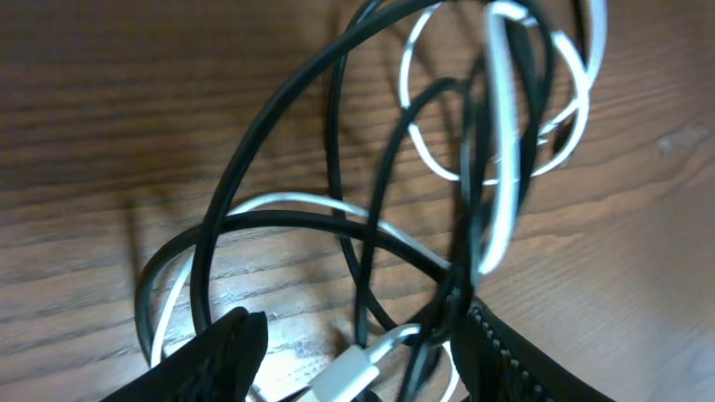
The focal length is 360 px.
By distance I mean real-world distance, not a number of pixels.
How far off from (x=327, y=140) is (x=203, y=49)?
0.187ft

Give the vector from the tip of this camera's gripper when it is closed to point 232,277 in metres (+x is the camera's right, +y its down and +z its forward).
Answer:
(-0.050, -0.004, 0.048)

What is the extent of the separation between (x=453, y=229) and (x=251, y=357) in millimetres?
129

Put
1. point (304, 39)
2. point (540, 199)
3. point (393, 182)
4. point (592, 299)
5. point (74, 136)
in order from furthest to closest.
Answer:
point (592, 299)
point (540, 199)
point (393, 182)
point (304, 39)
point (74, 136)

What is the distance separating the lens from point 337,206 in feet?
0.52

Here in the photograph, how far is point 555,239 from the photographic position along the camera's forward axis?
23.7cm

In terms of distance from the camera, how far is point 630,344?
0.30m

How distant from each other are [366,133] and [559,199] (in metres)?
0.15

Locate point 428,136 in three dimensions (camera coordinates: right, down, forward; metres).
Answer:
(0.034, -0.032, 0.180)

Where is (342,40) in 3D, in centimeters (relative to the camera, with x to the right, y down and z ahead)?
(-0.7, -6.6, 14.9)

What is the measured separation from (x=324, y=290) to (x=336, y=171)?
2.12 inches

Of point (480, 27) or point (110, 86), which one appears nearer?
point (110, 86)

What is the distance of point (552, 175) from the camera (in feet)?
0.75

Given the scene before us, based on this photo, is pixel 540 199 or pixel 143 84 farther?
pixel 540 199

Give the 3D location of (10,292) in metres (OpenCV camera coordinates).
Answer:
(-0.109, 0.028, 0.113)

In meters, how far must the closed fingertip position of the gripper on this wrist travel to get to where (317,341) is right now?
0.08

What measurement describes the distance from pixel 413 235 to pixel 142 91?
0.13m

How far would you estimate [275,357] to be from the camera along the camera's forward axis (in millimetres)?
156

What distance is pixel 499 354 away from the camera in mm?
77

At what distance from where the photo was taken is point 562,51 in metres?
0.21

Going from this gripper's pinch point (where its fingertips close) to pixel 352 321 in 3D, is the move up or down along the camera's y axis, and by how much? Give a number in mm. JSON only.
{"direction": "down", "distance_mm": 23}

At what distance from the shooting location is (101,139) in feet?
0.39

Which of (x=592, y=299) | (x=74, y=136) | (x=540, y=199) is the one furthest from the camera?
(x=592, y=299)

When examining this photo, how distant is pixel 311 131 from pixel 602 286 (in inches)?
9.95

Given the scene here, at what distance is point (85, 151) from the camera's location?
11.7cm

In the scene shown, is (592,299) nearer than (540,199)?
No

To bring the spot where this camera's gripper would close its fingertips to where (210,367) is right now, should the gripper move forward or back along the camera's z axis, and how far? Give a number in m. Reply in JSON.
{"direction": "back", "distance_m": 0.022}
